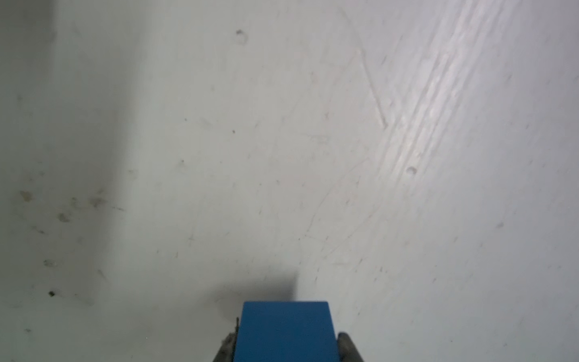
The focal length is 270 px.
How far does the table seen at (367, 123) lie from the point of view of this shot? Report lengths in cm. Around 10.0cm.
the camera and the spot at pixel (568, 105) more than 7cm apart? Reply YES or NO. YES.
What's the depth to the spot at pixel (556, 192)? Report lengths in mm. Roughly 112mm from the viewpoint.
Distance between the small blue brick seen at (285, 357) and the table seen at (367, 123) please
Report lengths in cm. Roughly 7.7cm in a straight line.
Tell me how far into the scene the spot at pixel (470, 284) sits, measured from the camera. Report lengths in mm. Maybe 122mm.
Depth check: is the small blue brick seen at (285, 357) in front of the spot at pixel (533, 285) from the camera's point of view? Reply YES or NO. YES.
